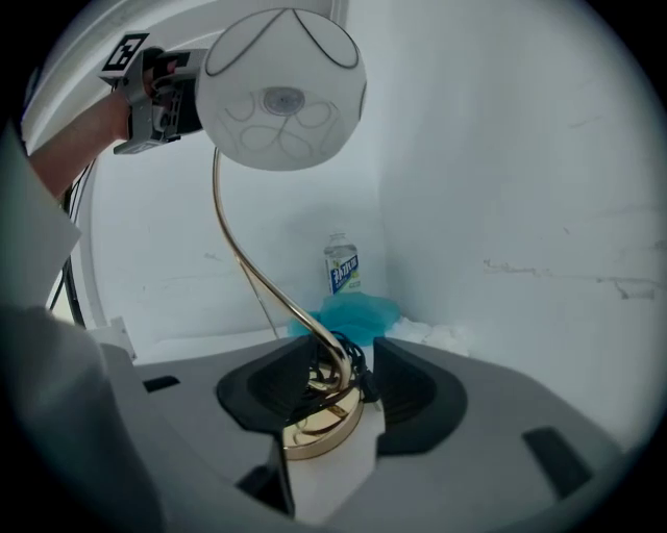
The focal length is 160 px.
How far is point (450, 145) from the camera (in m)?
0.141
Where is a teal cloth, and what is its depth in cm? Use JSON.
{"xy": [355, 311], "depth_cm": 25.0}
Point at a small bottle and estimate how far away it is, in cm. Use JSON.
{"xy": [342, 265], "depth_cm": 28.9}
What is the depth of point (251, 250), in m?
0.296
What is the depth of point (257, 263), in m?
0.302
